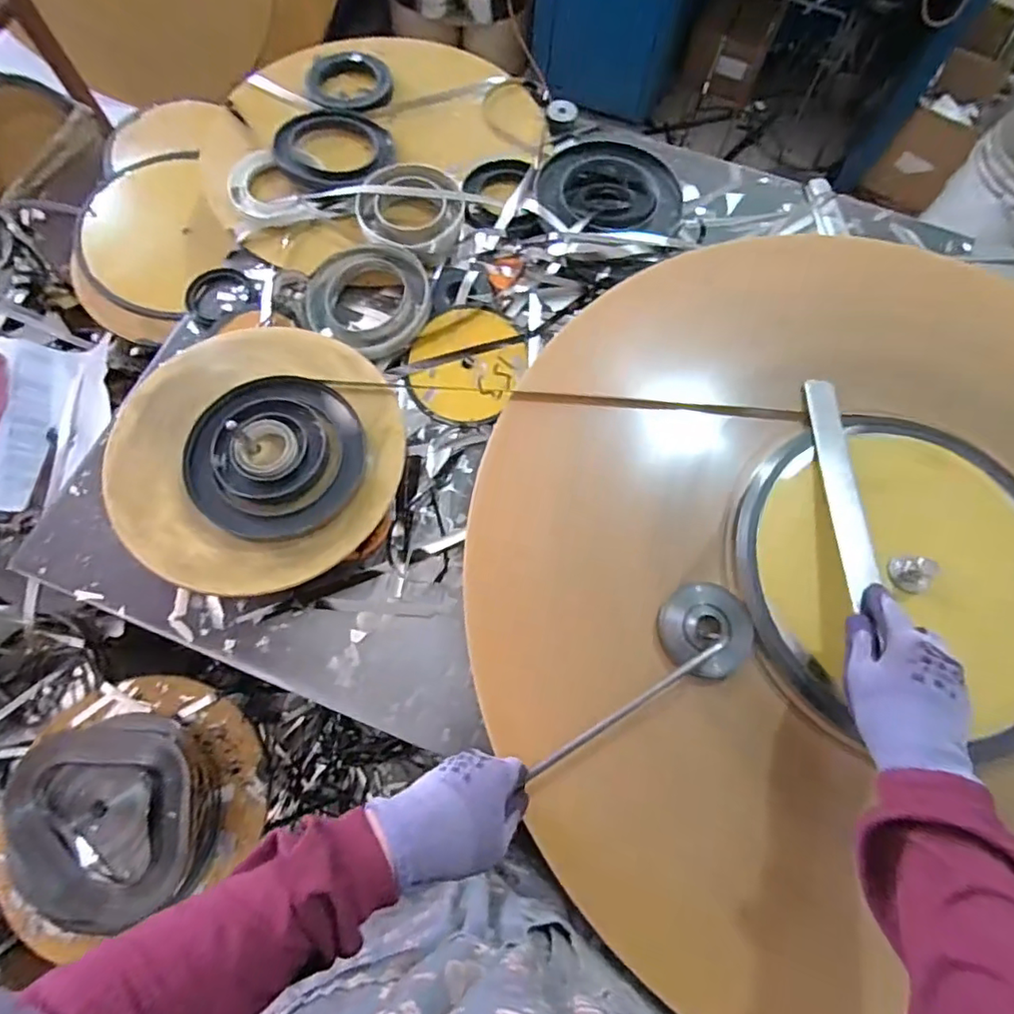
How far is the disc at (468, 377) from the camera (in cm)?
66.0
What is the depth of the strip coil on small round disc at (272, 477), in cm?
57.5
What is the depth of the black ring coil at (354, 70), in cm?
81.0
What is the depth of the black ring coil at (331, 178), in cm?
76.0
